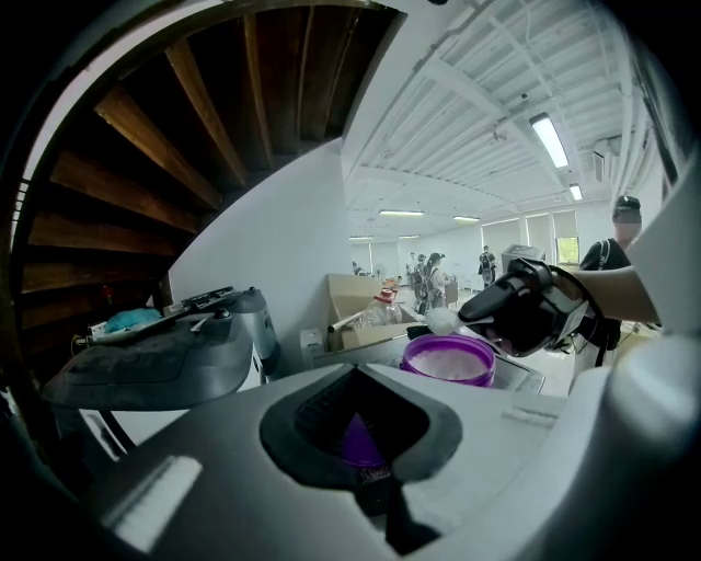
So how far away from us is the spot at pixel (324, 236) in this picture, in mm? 1437 mm
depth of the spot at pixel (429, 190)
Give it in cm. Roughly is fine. 274 cm
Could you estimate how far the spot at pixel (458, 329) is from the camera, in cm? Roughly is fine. 19 cm
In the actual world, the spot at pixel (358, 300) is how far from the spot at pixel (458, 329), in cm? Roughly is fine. 122 cm
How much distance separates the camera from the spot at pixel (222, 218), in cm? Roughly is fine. 111 cm
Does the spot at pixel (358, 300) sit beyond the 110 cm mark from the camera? Yep
